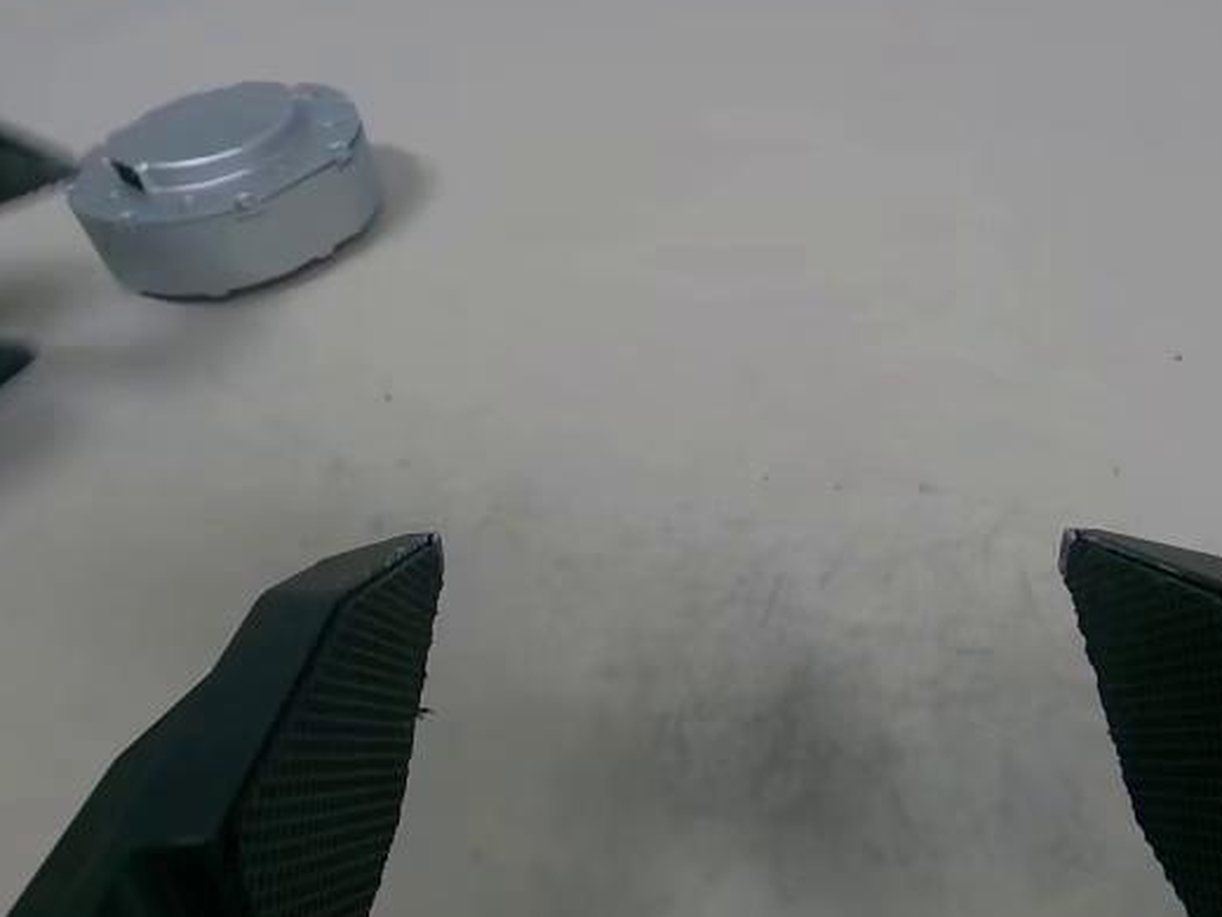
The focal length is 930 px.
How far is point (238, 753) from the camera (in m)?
0.061
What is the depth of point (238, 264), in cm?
25.1
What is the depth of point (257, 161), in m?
0.248
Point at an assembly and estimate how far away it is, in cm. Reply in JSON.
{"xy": [229, 184], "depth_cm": 24.6}
